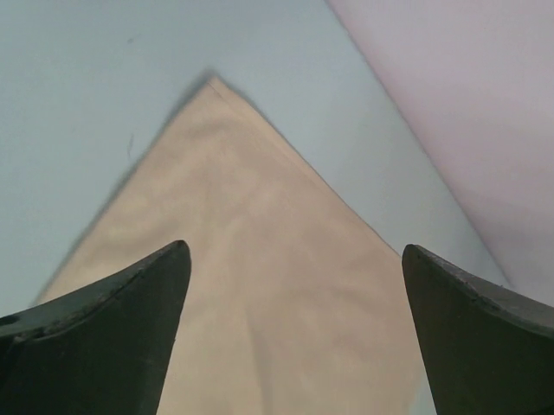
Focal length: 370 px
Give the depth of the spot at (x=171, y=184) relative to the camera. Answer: 0.280 m
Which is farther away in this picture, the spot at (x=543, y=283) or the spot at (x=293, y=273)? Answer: The spot at (x=543, y=283)
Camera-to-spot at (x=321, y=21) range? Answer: 0.352 m
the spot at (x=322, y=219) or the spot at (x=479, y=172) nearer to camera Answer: The spot at (x=322, y=219)
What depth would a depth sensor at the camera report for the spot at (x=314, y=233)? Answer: 0.370 m
